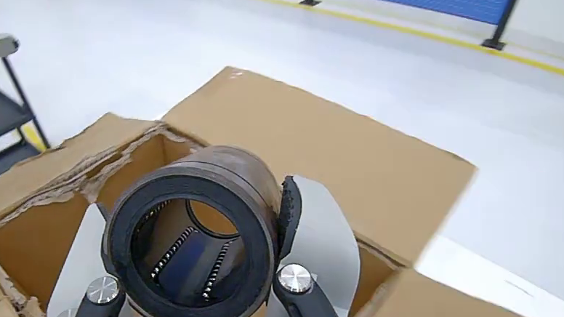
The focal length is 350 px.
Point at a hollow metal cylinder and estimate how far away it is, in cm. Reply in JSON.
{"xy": [194, 278], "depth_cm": 11.6}
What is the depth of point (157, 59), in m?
2.419
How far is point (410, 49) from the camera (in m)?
2.334
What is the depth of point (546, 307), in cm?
38.9
